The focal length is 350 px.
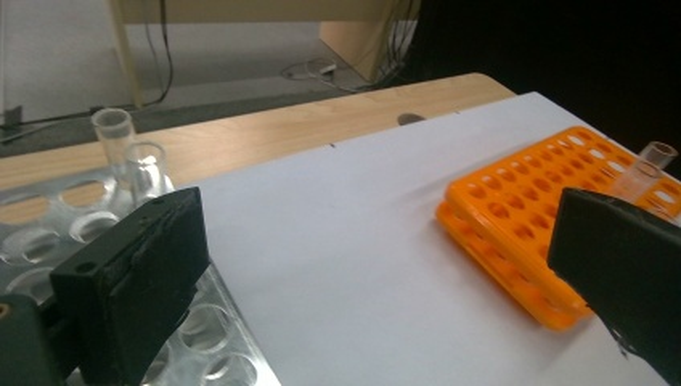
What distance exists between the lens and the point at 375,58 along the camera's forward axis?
1827 millimetres

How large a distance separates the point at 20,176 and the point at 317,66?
1.808 m

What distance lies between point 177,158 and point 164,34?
1160 mm

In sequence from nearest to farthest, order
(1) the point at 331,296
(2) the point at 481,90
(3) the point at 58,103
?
(1) the point at 331,296, (2) the point at 481,90, (3) the point at 58,103

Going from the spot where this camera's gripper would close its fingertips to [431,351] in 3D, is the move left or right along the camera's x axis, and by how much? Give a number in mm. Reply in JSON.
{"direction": "right", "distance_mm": 49}

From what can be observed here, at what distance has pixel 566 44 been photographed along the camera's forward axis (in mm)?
1039

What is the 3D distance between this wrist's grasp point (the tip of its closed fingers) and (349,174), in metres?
0.221

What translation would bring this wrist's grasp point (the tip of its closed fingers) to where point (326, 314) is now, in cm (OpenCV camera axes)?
(-1.9, 7.8, 11.8)

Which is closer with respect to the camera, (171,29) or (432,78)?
(432,78)

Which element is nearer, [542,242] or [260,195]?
[542,242]

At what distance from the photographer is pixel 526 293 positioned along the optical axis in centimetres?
24.7

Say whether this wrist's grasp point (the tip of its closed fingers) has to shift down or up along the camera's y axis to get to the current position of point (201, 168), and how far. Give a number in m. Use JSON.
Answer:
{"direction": "up", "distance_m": 0.025}

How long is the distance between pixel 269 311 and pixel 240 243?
5.7 cm

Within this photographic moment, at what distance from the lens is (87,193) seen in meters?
0.172

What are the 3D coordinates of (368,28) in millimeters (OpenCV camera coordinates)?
(147, -849, 1793)

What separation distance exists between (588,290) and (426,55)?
1.494 m

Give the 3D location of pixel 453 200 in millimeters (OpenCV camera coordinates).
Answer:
(87, 6, 268)

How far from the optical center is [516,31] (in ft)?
3.828

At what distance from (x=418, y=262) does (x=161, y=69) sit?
172.9 cm

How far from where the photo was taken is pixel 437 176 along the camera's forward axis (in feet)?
1.167

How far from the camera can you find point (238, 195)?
0.287 meters

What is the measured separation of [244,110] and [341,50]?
0.826m

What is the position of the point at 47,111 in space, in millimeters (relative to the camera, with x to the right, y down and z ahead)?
(-1100, -305, 1298)

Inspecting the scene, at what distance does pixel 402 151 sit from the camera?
373 millimetres

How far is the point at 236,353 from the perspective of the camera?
134mm

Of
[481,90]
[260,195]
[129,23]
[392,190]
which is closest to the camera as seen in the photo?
[260,195]

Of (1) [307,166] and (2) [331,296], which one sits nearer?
(2) [331,296]
